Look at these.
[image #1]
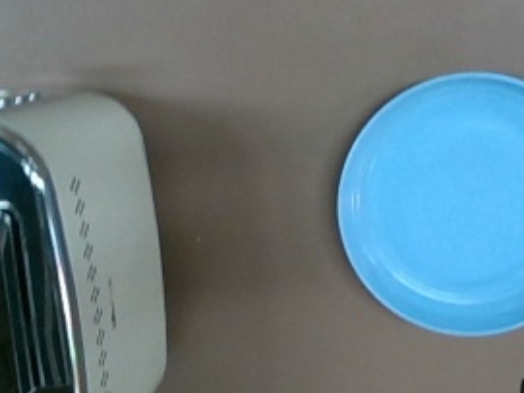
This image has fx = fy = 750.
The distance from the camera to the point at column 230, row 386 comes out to 628 mm.
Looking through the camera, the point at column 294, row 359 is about 615 mm away.
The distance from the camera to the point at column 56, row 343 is 436 mm.
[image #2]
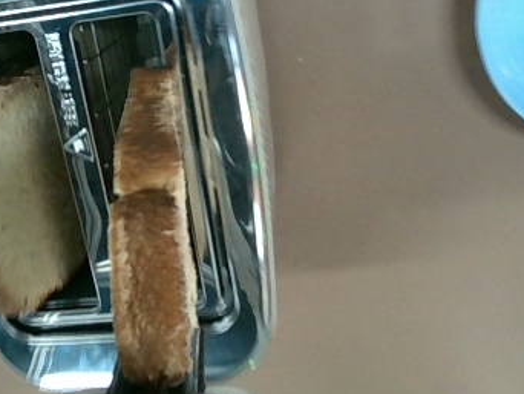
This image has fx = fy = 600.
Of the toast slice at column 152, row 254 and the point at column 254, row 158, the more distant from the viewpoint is the point at column 254, row 158.
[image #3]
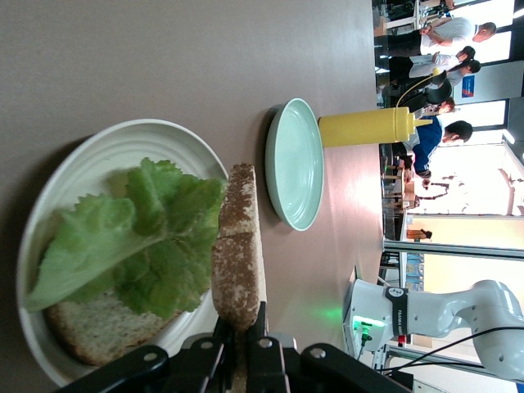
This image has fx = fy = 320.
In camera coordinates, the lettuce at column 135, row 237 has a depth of 200 mm.
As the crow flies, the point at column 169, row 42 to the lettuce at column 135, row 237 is 181 mm.
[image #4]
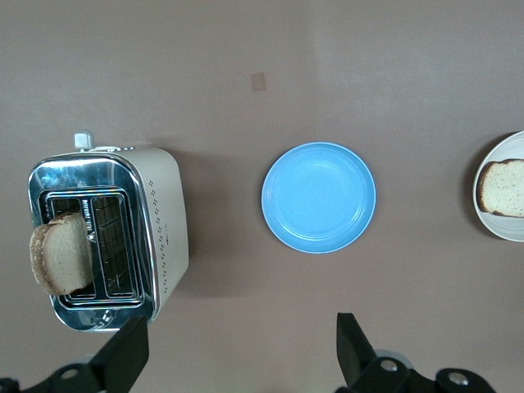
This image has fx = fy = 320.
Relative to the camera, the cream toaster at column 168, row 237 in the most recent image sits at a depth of 478 mm.
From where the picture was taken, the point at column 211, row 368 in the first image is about 627 mm away.
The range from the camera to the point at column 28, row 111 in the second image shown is 255 mm.
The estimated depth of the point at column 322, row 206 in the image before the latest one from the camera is 678 mm.
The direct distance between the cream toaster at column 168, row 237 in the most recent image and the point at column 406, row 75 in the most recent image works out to 470 mm.
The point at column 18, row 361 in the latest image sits 667 mm from the camera.
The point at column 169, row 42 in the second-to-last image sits 279 mm from the camera.
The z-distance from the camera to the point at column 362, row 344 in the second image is 524 mm.
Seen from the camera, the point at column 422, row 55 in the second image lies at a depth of 417 mm.
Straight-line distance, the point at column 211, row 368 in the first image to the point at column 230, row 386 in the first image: 21 mm.
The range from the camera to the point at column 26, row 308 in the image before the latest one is 157 mm.
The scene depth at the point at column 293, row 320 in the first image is 608 mm.
